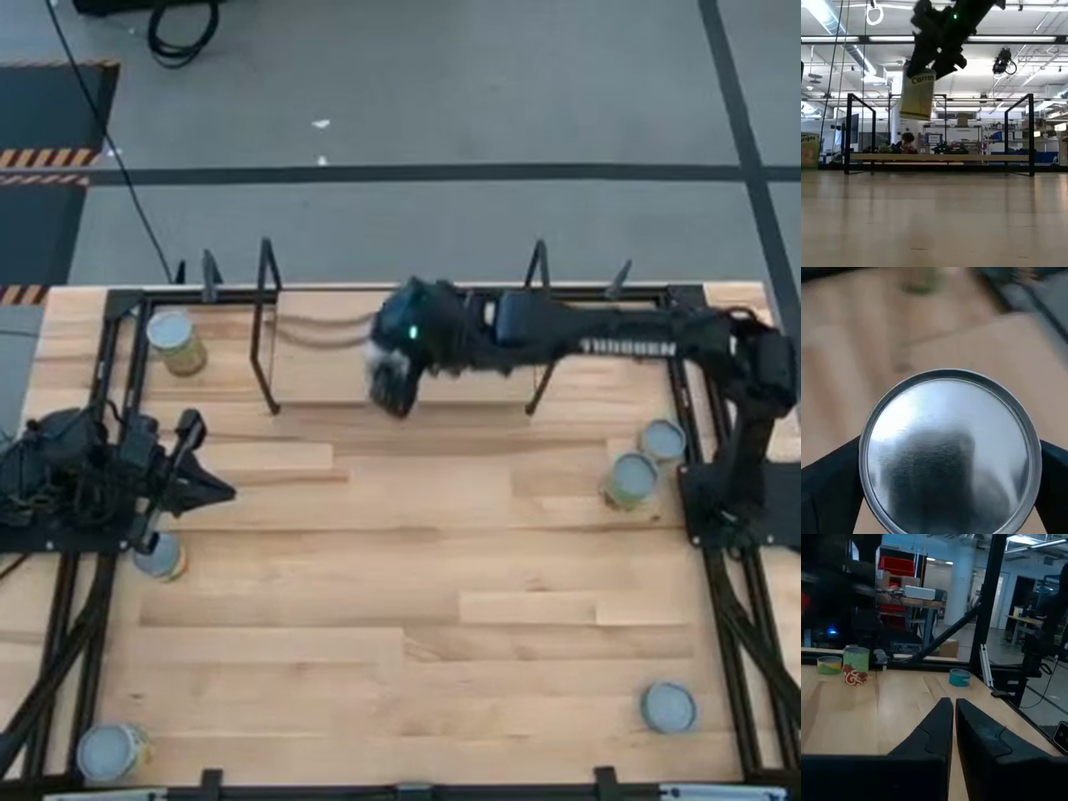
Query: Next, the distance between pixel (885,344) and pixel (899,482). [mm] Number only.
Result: 301
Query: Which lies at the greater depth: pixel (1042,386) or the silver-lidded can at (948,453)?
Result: pixel (1042,386)
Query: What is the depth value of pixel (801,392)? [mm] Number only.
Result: 313
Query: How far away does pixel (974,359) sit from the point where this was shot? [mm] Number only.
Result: 310
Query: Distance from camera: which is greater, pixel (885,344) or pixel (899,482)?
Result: pixel (885,344)
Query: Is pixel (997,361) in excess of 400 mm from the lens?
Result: no
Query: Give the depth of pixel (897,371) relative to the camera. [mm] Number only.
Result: 343
